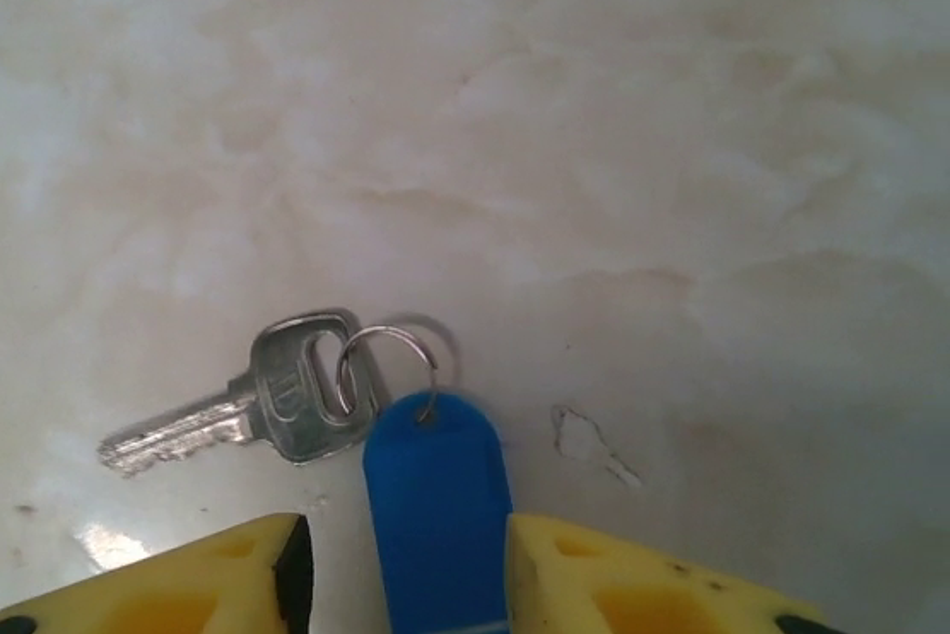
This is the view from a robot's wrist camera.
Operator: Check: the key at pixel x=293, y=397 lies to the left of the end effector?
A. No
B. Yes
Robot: B
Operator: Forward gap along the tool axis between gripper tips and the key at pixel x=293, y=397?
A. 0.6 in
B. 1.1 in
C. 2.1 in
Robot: B
